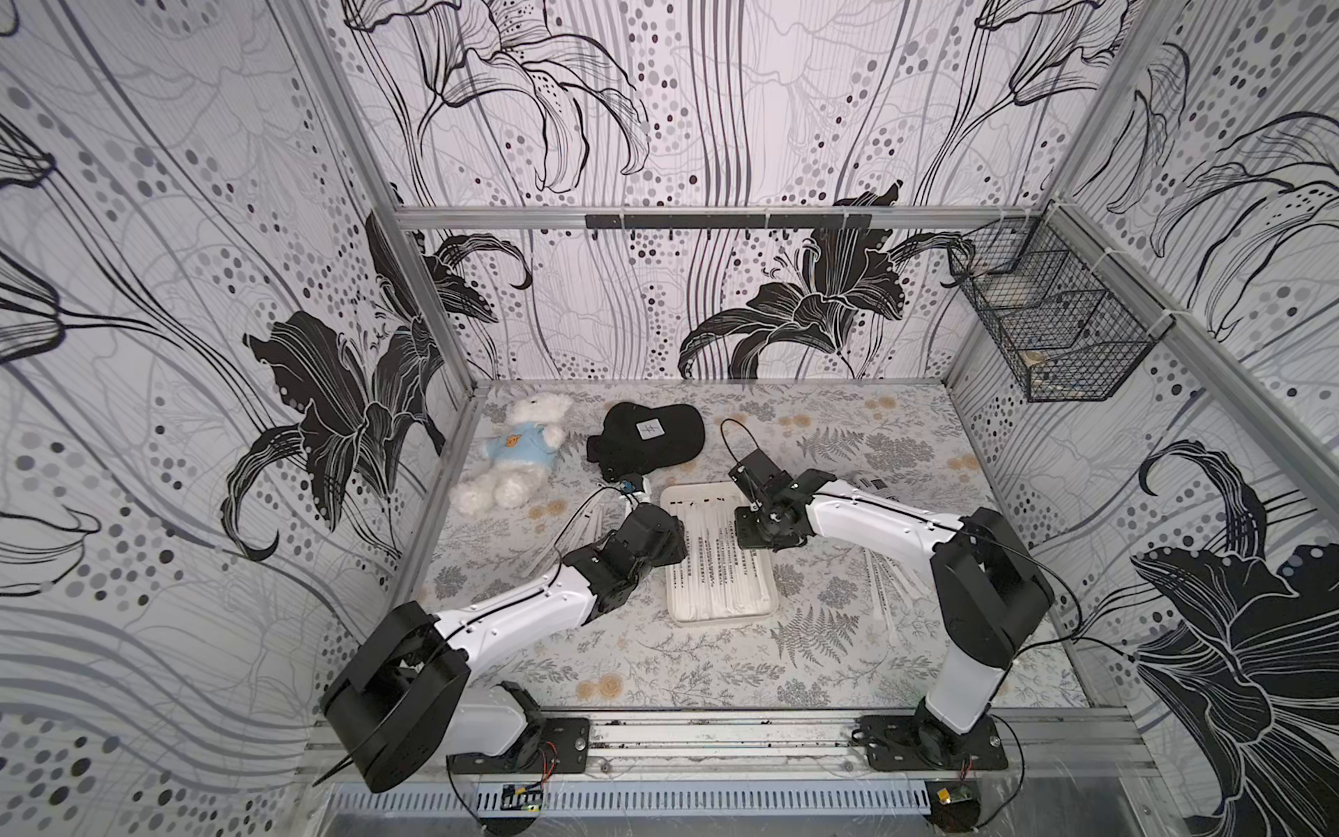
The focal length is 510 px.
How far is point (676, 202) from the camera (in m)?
0.940
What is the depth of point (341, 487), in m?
0.832
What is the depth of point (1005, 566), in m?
0.517
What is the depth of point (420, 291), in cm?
104.3
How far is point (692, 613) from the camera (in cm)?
87.5
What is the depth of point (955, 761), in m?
0.676
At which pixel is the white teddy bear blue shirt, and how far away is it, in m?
(522, 454), 1.018 m
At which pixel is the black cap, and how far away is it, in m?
(634, 439), 1.087 m
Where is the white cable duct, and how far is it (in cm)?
(344, 801), 72.3 cm
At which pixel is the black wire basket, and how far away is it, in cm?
(1064, 310), 90.6 cm
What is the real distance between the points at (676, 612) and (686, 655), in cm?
7.1
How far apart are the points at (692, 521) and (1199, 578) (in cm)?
73.4
